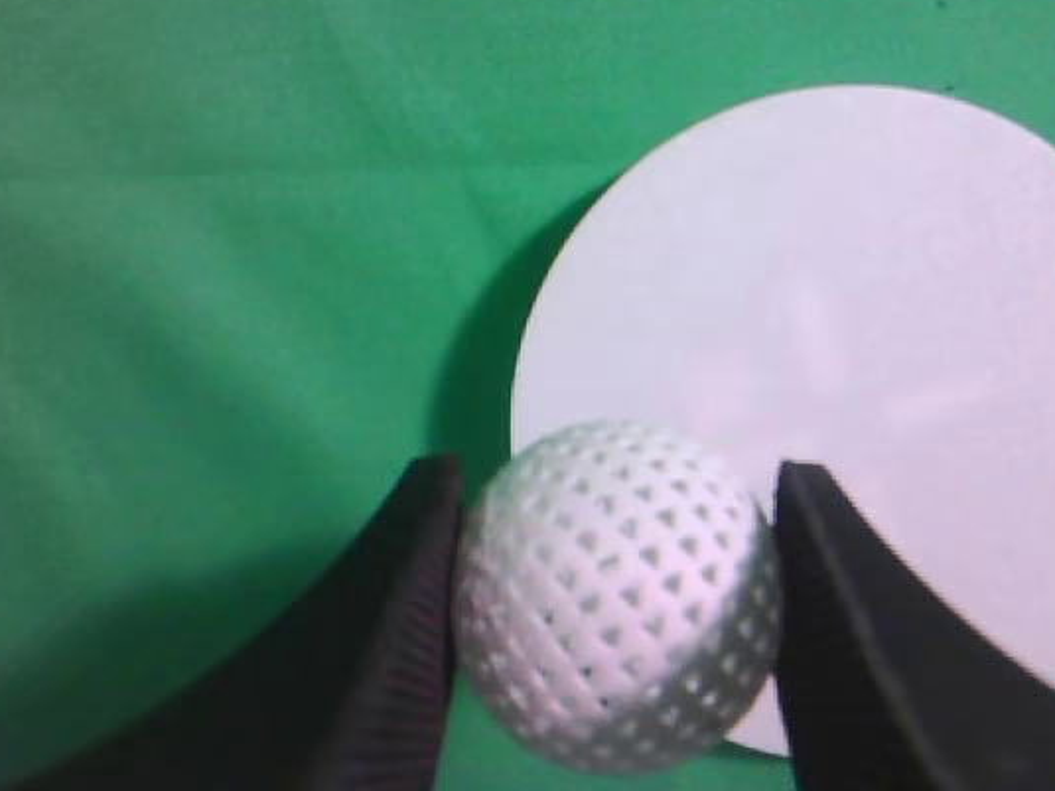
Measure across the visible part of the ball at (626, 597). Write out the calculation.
True span: about 3.4 cm
Edge pixels: (458, 597), (779, 597)
Span in pixels = 779 - 458 = 321 px
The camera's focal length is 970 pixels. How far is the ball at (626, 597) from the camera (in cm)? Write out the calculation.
Depth = focal length * true span / span in pixels = 970 * 3.4 / 321 = 10.3 cm
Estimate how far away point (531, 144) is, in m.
0.19
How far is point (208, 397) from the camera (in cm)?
20.3
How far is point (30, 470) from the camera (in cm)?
20.9
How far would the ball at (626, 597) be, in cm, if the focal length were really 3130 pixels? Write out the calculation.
Depth = focal length * true span / span in pixels = 3130 * 3.4 / 321 = 33.2 cm
